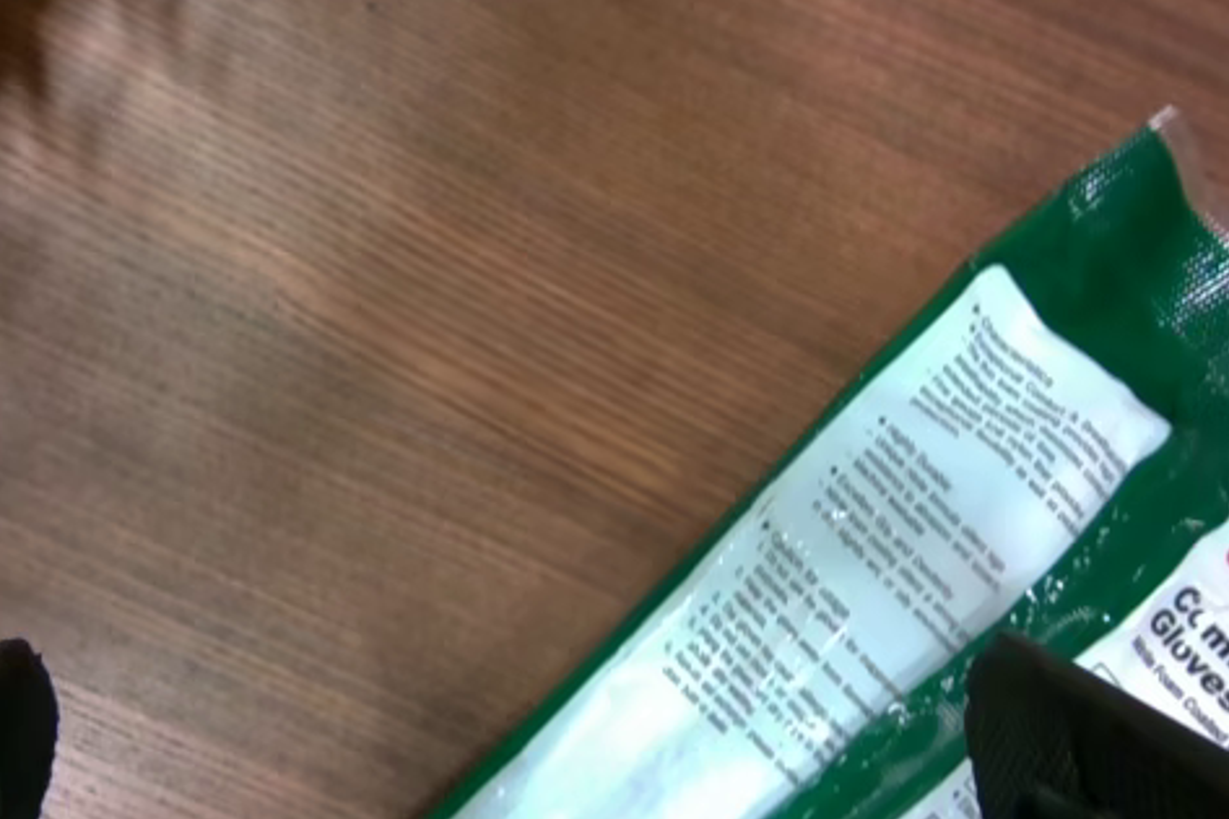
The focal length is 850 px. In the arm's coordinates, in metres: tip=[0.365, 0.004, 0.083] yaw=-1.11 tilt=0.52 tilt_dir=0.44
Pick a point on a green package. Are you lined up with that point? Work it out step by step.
Green package: pixel (1066, 479)
Where the gripper would land: (516, 567)
Gap right in the picture ~ 0.116 m
Gap up in the picture ~ 0.022 m
Picture right, in the arm's axes = (cos(yaw), sin(yaw)) = (cos(-1.11), sin(-1.11)) = (0.445, -0.896)
Picture up, in the arm's axes = (-sin(yaw), cos(yaw)) = (0.896, 0.445)
Move = gap right * picture right + gap up * picture up = 0.116 * (0.445, -0.896) + 0.022 * (0.896, 0.445) = (0.071, -0.094) m
Target = tip + move = (0.365, 0.004) + (0.071, -0.094) = (0.436, -0.090) m
Distance to move = sqrt(0.071**2 + (-0.094)**2) = 0.118 m
Lined up (within 0.02 m)? 0.118 >= 0.02, so no
